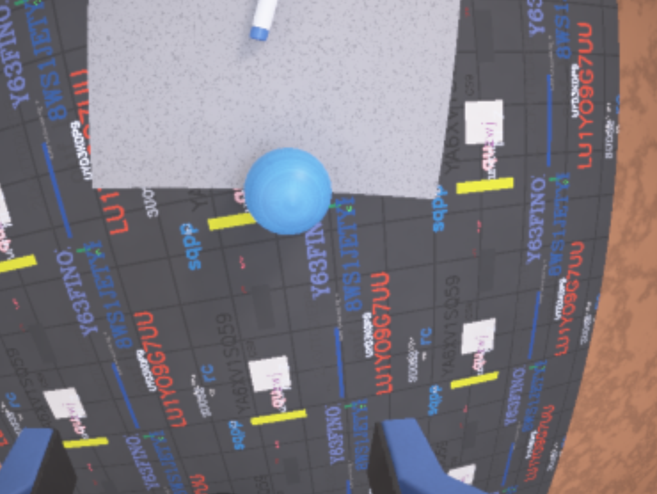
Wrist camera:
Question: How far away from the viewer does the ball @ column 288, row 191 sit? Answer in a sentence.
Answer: It's roughly 35.1 centimeters from the lens.

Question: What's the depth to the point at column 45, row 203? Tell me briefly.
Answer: About 38.1 centimeters.

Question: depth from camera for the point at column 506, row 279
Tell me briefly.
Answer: 49.3 centimeters.

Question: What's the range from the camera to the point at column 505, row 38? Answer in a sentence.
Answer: It's about 40.1 centimeters away.

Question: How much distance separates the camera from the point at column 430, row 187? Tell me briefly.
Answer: Estimated at 44.1 centimeters.

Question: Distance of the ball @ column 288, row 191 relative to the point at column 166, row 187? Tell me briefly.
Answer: About 11.5 centimeters apart.

